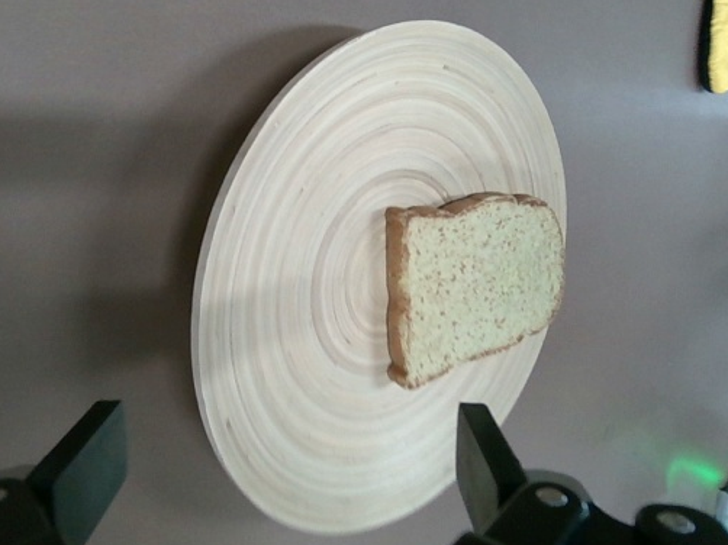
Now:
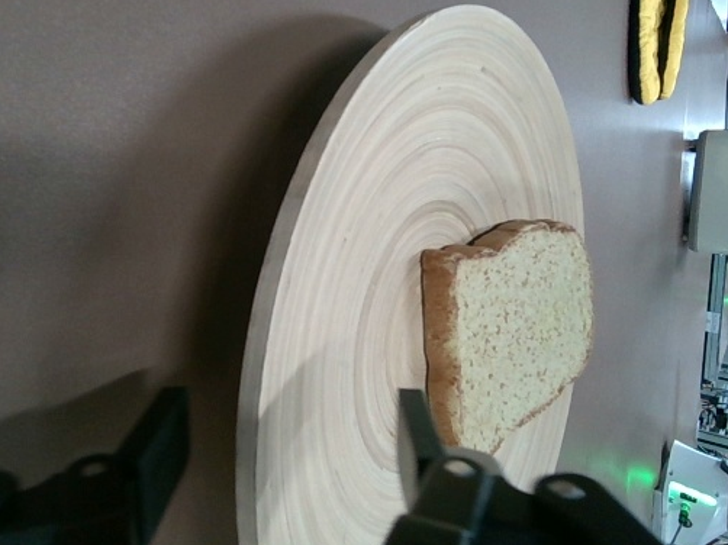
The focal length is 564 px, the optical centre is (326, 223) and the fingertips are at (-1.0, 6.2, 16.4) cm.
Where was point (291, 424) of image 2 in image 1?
[243, 317]
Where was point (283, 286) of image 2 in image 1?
[226, 213]
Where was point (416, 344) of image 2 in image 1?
[379, 279]
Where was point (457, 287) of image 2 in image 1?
[409, 237]
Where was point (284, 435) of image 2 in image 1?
[235, 324]
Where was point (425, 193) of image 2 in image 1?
[390, 162]
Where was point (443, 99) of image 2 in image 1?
[403, 90]
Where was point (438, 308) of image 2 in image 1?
[395, 252]
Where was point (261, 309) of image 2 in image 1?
[210, 227]
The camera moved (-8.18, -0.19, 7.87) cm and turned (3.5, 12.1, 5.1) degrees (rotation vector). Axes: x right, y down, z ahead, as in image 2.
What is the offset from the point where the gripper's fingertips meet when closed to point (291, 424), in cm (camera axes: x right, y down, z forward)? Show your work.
Match in image 1: (243, 317)
Lens distortion: small
With the camera's turn undone = (243, 317) rotated by (-3.5, -12.1, -5.1) degrees = (125, 372)
Shift in x = 125 − 291 = -166 px
Pixels from centre = 125 − 326 = -201 px
Depth = (focal length × move right − pixels from centre × move ahead) ÷ shift = (564 × (-8.18) − (-201) × 7.87) ÷ (-166) = (-4613.52 − (-1581.87)) ÷ (-166) = -3031.65 ÷ (-166) = 18.3 cm
Right of the camera = (x − centre x) × depth ÷ focal length = (291 − 326) × 18.3 ÷ 564 = -1.1 cm
Down from the camera = (y − centre y) × depth ÷ focal length = (424 − 223) × 18.3 ÷ 564 = 6.5 cm
Offset = (right, down, depth) − fingertips = (-1.1, 6.5, 18.3) − (-1.0, 6.2, 16.4) = (-0.1, 0.3, 1.9) cm
Would the fingertips close on that exact spot? no
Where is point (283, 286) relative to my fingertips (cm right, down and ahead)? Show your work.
Match in image 1: (226, 213)
Lens distortion: small
With the camera's turn undone = (226, 213) rotated by (-3.5, -12.1, -5.1) degrees = (97, 263)
Shift in x = 97 − 283 = -186 px
Pixels from centre = 97 − 326 = -229 px
Depth = (focal length × move right − pixels from centre × move ahead) ÷ shift = (564 × (-8.18) − (-229) × 7.87) ÷ (-186) = (-4613.52 − (-1802.23)) ÷ (-186) = -2811.29 ÷ (-186) = 15.1 cm
Right of the camera = (x − centre x) × depth ÷ focal length = (283 − 326) × 15.1 ÷ 564 = -1.2 cm
Down from the camera = (y − centre y) × depth ÷ focal length = (286 − 223) × 15.1 ÷ 564 = 1.7 cm
Offset = (right, down, depth) − fingertips = (-1.2, 1.7, 15.1) − (-1.0, 6.2, 16.4) = (-0.2, -4.5, -1.3) cm
Would the fingertips close on that exact spot? no
